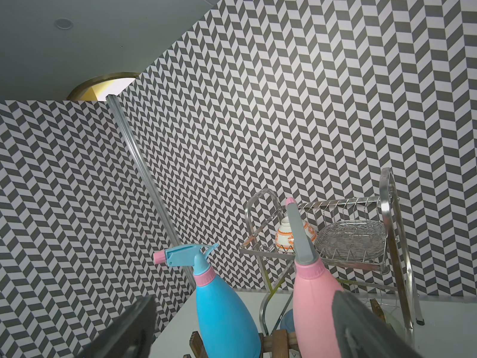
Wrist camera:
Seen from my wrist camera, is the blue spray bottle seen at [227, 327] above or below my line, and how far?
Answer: Down 8.0 in
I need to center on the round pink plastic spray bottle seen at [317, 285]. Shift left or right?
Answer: Right
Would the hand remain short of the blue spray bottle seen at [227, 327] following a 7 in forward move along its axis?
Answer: No
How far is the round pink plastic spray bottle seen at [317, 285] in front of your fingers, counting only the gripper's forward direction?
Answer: Around 3.4 in
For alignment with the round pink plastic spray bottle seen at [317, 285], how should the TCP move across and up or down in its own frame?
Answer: Right 3.6 in and down 3.8 in
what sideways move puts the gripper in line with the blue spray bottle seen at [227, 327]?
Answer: Left 0.1 in
